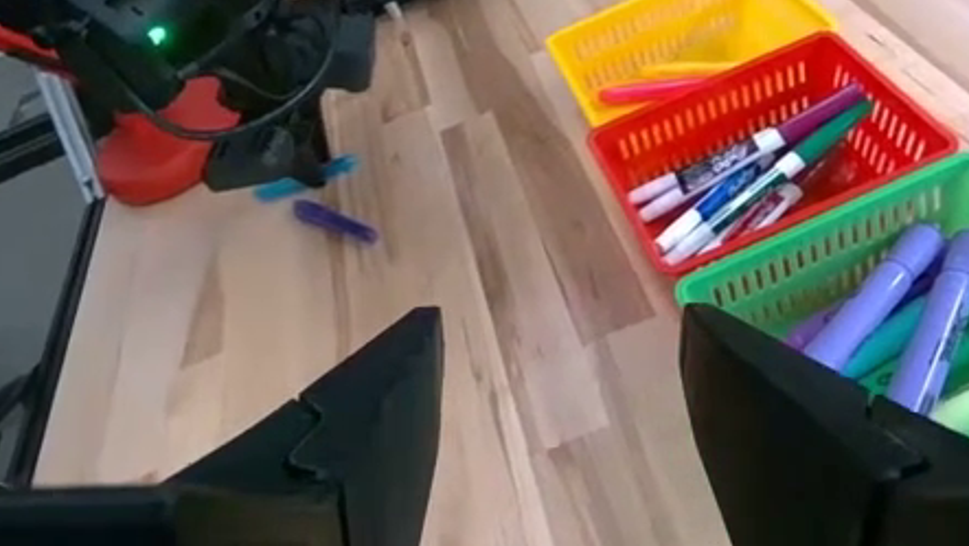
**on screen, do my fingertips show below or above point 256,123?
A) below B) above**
A

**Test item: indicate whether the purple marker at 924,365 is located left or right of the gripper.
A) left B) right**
B

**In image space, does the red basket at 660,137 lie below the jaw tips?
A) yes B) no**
B

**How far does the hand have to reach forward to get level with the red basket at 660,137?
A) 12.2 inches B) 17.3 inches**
A

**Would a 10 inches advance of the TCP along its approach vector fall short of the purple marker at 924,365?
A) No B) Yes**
A

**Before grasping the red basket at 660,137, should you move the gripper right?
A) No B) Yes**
B

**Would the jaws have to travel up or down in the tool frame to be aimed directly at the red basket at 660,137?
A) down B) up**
A

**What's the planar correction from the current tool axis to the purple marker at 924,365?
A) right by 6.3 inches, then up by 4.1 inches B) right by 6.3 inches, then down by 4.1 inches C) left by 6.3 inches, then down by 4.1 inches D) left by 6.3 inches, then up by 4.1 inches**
B

